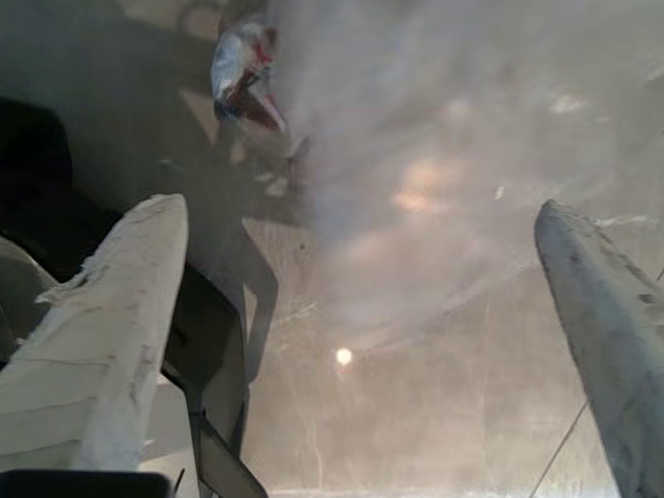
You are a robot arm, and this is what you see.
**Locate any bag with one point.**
(450, 113)

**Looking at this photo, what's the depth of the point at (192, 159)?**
52.9 centimeters

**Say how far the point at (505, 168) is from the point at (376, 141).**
12.4 centimeters

